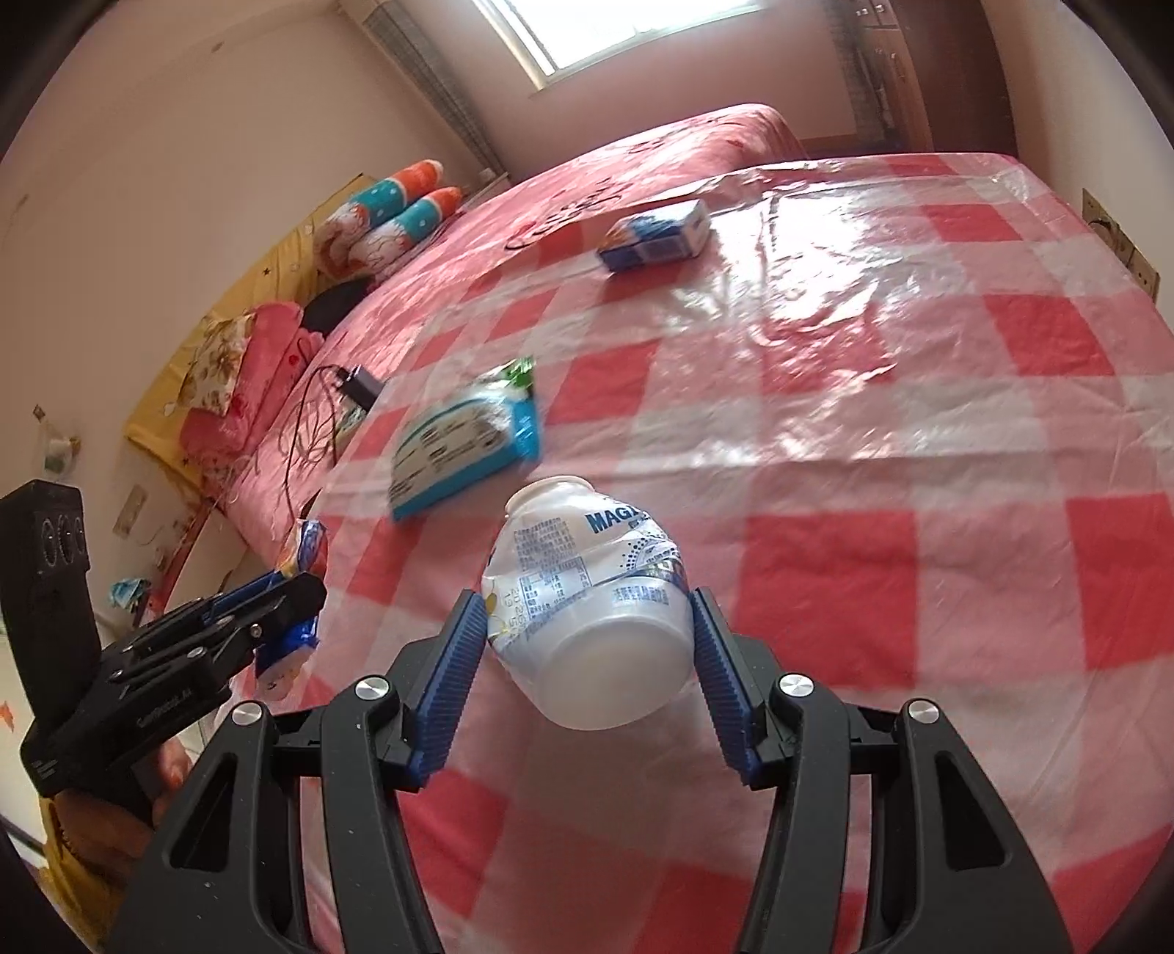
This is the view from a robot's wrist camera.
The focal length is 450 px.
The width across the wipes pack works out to 48 millimetres.
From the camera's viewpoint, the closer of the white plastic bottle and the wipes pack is the white plastic bottle.
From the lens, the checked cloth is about 121 millimetres away.
